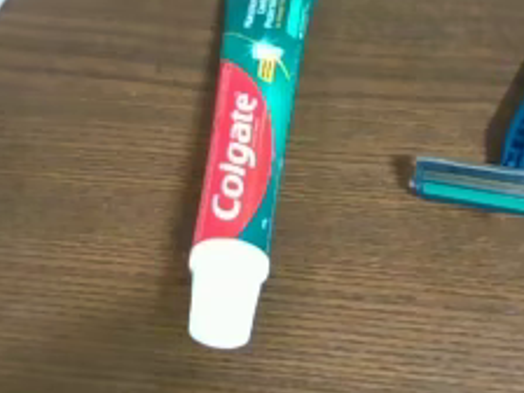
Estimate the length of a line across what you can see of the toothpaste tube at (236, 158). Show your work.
Actual span ~ 2.1 cm
Edge pixels: (209, 154), (281, 166)
Span in the image = sqrt((281 - 209)**2 + (166 - 154)**2) = 73 px
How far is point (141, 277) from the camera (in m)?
0.217
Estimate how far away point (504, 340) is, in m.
0.203
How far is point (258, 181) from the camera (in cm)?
21.4
